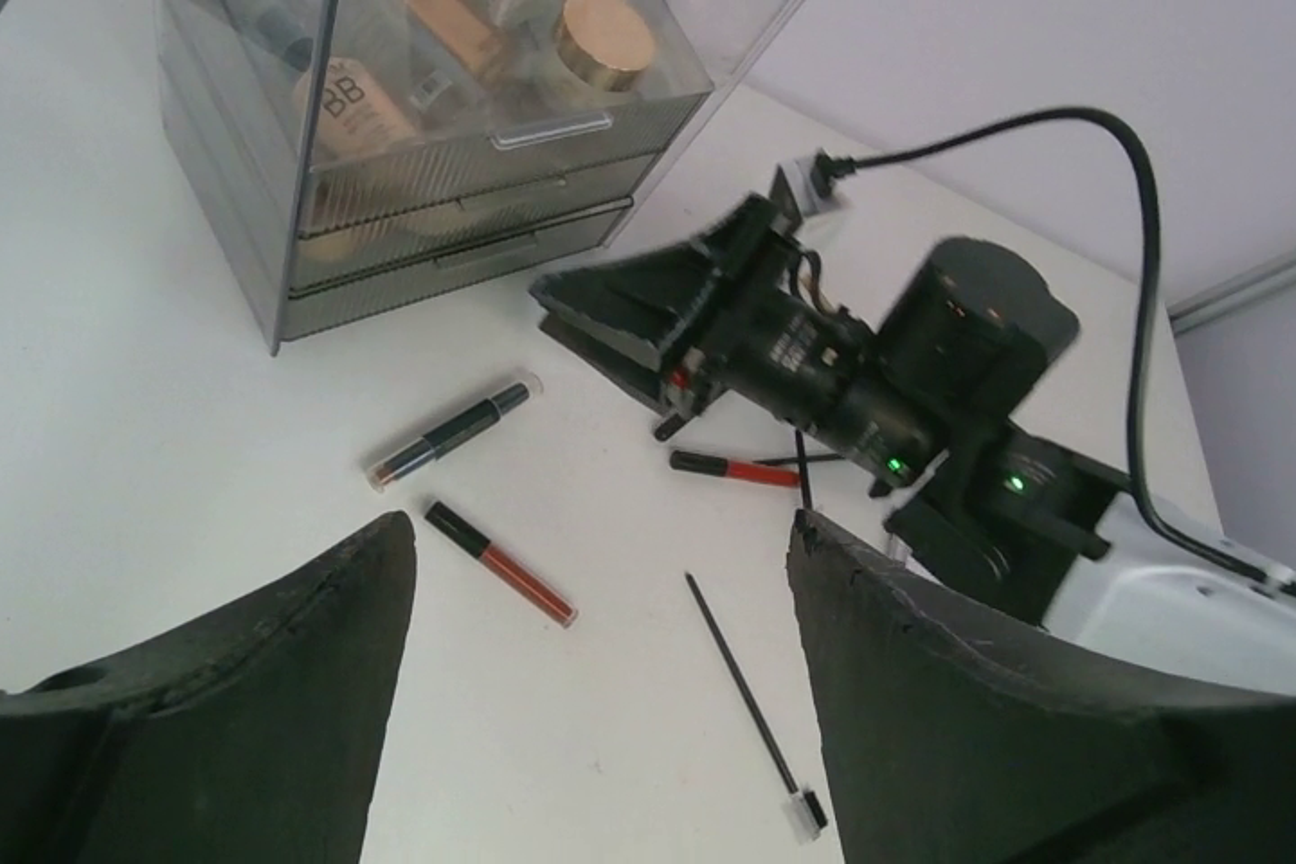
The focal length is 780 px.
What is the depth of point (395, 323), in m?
0.473
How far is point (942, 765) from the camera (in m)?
0.081
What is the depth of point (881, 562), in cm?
11.3
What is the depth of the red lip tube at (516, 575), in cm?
44.6
